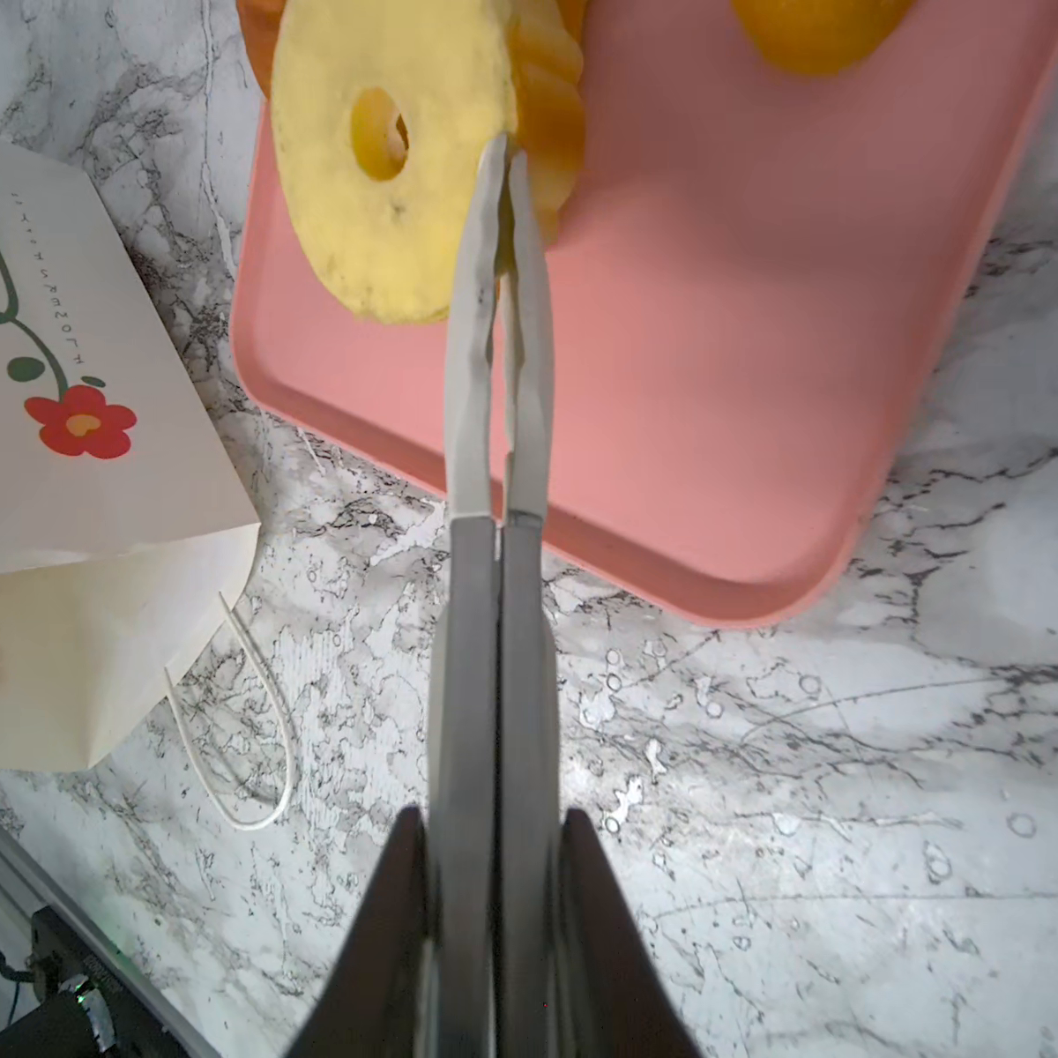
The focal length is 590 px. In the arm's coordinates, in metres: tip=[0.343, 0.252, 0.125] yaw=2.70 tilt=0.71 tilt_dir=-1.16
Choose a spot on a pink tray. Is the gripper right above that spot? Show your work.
Pink tray: pixel (737, 385)
Spot straight below the gripper: (686, 670)
Gap right in the picture ≈ 0.016 m
Gap up in the picture ≈ 0.082 m
Picture right, in the arm's axes = (cos(yaw), sin(yaw)) = (cos(2.70), sin(2.70)) = (-0.904, 0.427)
Picture up, in the arm's axes = (-sin(yaw), cos(yaw)) = (-0.427, -0.904)
Move = gap right * picture right + gap up * picture up = 0.016 * (-0.904, 0.427) + 0.082 * (-0.427, -0.904) = (-0.049, -0.067) m
New position = tip + move = (0.343, 0.252) + (-0.049, -0.067) = (0.294, 0.185) m
Distance to move = sqrt((-0.049)^2 + (-0.067)^2) = 0.083 m
Lined up (within 0.02 m)? 0.083 >= 0.02, so no
